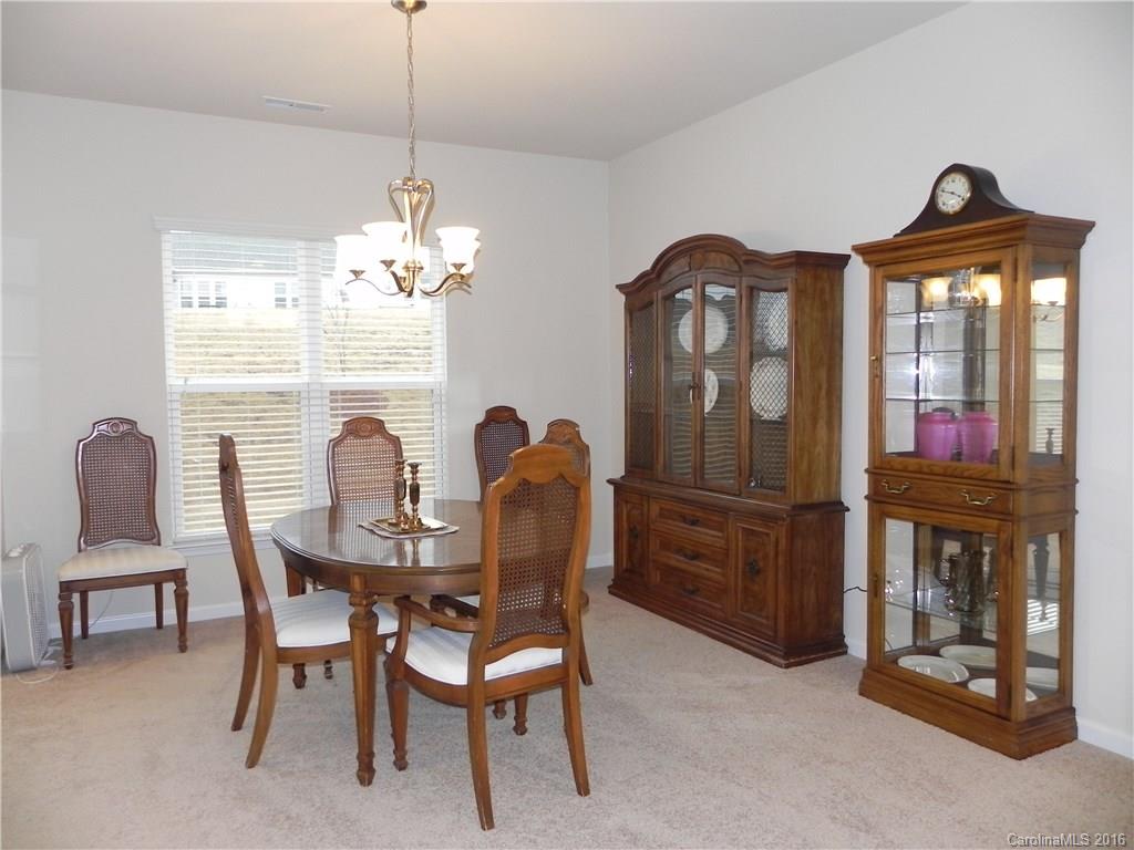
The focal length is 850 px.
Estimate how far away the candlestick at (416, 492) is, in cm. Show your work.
Edge pixels: (413, 461), (416, 530)
True size ≈ 26.9 cm
Apparent size = sqrt((416 - 413)^2 + (530 - 461)^2) = 69 px
Depth = focal length * true size / apparent size = 850 * 26.9 / 69 = 331.4 cm
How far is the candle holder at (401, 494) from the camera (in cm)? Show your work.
Edge pixels: (401, 458), (400, 530)
True size ≈ 28.7 cm
Apparent size = sqrt((401 - 400)^2 + (530 - 458)^2) = 72 px
Depth = focal length * true size / apparent size = 850 * 28.7 / 72 = 338.8 cm
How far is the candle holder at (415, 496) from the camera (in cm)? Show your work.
Edge pixels: (412, 461), (416, 530)
True size ≈ 27.0 cm
Apparent size = sqrt((416 - 412)^2 + (530 - 461)^2) = 69 px
Depth = focal length * true size / apparent size = 850 * 27.0 / 69 = 332.6 cm
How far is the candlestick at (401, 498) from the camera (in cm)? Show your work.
Edge pixels: (401, 458), (400, 530)
True size ≈ 28.7 cm
Apparent size = sqrt((401 - 400)^2 + (530 - 458)^2) = 72 px
Depth = focal length * true size / apparent size = 850 * 28.7 / 72 = 338.8 cm
